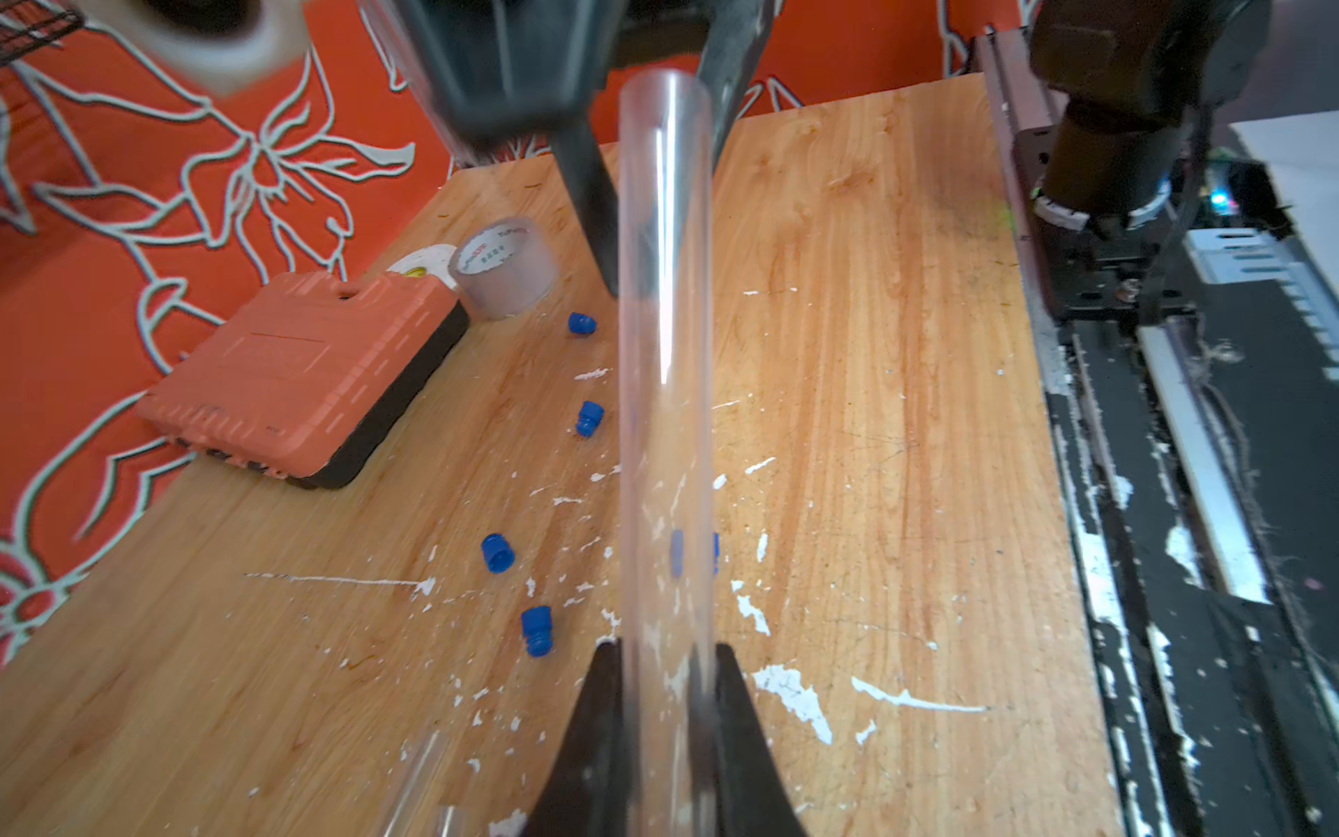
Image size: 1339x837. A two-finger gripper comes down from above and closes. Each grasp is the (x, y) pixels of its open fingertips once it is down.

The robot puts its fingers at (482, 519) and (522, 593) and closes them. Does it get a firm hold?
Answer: Yes

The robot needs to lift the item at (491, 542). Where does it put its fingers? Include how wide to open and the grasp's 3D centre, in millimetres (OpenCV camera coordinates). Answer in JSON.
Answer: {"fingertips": [[477, 586], [521, 526]], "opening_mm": 40, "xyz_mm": [-111, 88, 292]}

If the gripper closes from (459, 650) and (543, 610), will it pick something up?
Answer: No

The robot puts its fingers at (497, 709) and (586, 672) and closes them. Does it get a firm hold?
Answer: No

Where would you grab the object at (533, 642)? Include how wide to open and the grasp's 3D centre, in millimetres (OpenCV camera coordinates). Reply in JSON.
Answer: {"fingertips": [[512, 644], [573, 624]], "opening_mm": 36, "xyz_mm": [-73, 116, 255]}

